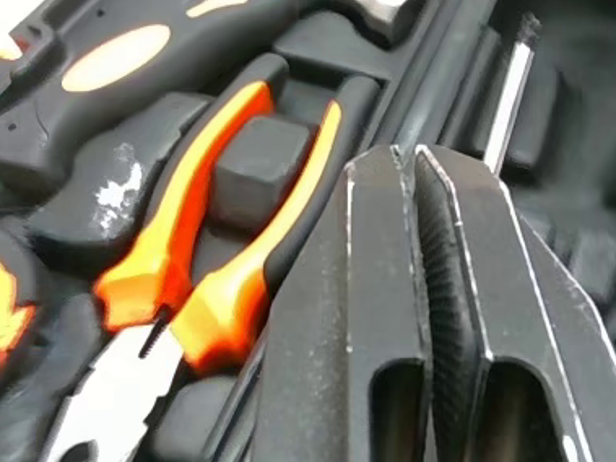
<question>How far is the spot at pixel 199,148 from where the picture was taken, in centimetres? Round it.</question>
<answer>Approx. 20 centimetres.</answer>
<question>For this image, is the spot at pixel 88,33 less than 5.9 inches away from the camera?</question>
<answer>No.</answer>
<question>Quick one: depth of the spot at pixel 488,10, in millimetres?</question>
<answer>Approx. 210 millimetres.</answer>
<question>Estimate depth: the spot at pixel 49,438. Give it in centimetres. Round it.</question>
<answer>Approx. 16 centimetres.</answer>
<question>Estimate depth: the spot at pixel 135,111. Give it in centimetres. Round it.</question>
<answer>Approx. 21 centimetres.</answer>
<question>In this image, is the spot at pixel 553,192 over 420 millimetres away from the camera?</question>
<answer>No.</answer>
